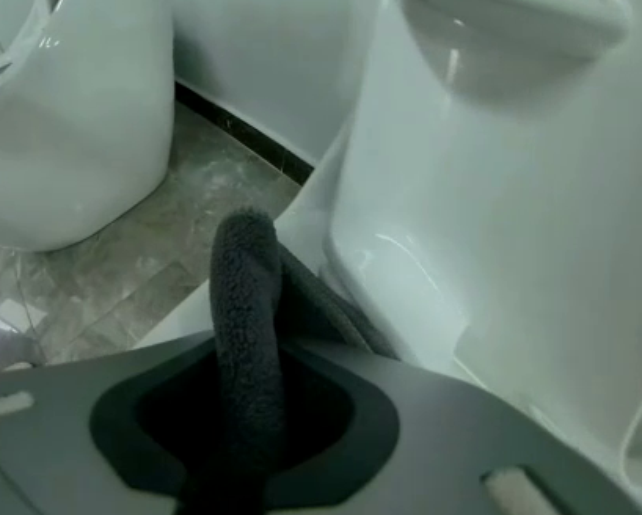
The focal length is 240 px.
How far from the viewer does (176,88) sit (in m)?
0.648

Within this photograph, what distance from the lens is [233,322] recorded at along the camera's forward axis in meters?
0.089

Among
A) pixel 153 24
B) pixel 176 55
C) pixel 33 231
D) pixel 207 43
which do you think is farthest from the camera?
pixel 176 55

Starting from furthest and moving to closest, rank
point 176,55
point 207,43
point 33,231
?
point 176,55, point 207,43, point 33,231

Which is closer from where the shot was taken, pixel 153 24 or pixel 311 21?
pixel 153 24

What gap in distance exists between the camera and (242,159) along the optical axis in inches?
25.93

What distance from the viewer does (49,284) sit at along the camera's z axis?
0.344 meters

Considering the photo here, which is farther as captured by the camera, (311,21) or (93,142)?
(311,21)

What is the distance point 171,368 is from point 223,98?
76.3 cm

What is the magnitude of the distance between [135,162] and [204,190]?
0.708 ft

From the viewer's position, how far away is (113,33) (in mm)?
164

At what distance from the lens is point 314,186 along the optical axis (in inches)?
6.09

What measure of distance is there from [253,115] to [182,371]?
0.675 m

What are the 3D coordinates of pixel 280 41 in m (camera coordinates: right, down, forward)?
(-0.058, -0.448, 0.371)

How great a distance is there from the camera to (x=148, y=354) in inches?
2.74

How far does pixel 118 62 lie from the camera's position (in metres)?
0.202

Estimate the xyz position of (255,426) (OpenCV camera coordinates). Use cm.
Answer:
(-2.2, 6.7, 8.3)

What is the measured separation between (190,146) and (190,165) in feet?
0.297

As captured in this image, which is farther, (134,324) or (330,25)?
(134,324)

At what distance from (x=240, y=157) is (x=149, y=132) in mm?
327

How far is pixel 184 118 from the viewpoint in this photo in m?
0.668

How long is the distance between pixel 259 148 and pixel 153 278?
48.4 cm

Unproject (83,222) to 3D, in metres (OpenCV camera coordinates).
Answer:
(-0.529, -0.061, 0.361)
